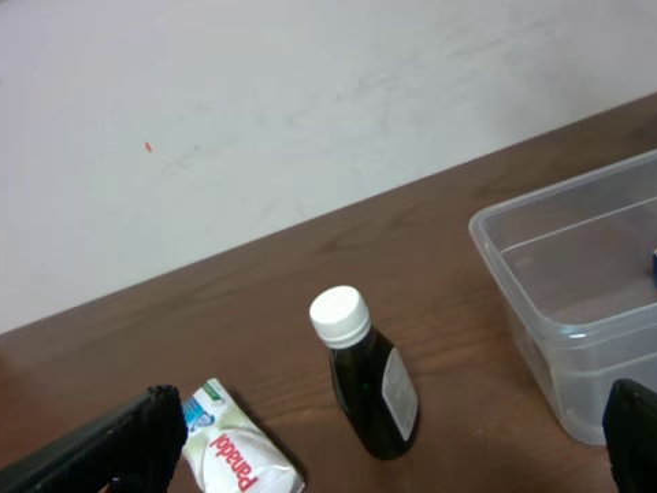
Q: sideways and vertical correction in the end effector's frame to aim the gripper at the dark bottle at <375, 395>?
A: left: 0.2 in / down: 4.5 in
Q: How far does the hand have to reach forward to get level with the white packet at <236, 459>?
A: 4.7 in
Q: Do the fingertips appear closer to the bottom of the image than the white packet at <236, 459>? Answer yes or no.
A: no
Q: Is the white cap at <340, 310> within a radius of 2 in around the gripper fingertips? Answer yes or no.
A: no
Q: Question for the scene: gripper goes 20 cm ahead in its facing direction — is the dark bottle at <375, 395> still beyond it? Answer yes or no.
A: no
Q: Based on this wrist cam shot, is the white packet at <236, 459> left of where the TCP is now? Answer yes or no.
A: yes
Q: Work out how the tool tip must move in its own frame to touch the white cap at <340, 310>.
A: left: 0.9 in / down: 2.4 in / forward: 5.0 in
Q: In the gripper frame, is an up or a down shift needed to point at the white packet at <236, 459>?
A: down
